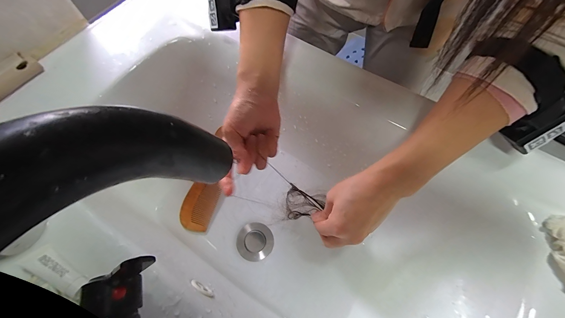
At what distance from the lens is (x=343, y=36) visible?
538 mm

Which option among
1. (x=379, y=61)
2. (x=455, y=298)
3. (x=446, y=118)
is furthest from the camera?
(x=379, y=61)

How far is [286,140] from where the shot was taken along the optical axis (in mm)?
424

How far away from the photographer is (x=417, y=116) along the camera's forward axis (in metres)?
0.328

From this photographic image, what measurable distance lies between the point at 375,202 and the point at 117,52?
16.86 inches

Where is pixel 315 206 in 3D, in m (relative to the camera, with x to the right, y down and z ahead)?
(0.048, 0.069, 0.367)

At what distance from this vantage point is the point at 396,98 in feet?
1.110

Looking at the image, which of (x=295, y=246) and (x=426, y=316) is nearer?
(x=426, y=316)

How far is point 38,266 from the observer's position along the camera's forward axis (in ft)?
0.794

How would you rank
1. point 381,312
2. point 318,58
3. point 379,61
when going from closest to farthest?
point 381,312 → point 318,58 → point 379,61

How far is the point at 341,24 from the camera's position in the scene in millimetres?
506

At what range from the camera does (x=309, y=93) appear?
37.8 cm

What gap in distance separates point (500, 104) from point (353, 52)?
710mm

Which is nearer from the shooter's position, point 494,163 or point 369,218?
point 369,218

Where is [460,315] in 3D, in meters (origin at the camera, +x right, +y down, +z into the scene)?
(0.199, 0.174, 0.278)

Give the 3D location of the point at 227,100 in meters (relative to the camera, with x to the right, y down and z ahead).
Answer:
(-0.098, -0.104, 0.442)

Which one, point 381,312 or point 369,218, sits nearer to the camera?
point 369,218

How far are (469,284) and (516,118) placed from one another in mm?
193

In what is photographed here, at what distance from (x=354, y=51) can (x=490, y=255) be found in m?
0.749

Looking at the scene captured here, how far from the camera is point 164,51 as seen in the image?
1.319 ft

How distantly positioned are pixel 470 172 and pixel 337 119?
0.189 metres

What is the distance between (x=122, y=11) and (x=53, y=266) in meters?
0.397

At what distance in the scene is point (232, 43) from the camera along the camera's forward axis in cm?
39.4
